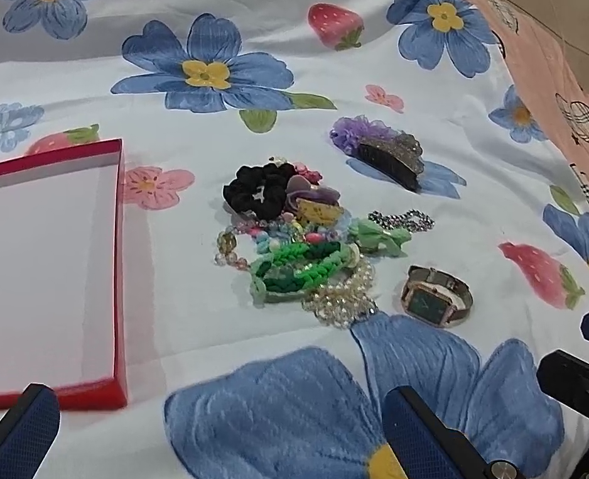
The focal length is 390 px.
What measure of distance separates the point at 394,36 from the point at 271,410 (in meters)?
0.754

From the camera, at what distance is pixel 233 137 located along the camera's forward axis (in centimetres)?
43.5

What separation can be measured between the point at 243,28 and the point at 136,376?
0.612 m

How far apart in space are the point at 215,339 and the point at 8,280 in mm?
170

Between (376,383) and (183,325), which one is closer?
(376,383)

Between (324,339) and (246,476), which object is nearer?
(246,476)

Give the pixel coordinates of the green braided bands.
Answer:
(295, 266)

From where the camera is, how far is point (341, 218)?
360mm

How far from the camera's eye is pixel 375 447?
17.9cm

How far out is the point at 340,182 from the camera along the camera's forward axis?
15.81 inches

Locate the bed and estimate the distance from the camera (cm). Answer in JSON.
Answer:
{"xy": [301, 72], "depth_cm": 63.3}

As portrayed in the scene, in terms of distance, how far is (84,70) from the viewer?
1.603ft

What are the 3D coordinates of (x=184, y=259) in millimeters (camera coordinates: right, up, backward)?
(-81, -14, -281)

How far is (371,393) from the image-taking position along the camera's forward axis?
19.6 centimetres

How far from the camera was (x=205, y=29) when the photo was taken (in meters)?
0.578

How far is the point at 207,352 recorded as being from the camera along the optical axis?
0.703 feet

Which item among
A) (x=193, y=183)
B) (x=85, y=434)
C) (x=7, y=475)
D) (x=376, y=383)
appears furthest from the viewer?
(x=193, y=183)

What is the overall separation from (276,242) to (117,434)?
0.196 meters

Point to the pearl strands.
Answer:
[340, 297]

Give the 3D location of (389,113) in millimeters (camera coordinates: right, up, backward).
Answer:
(166, 213, -624)
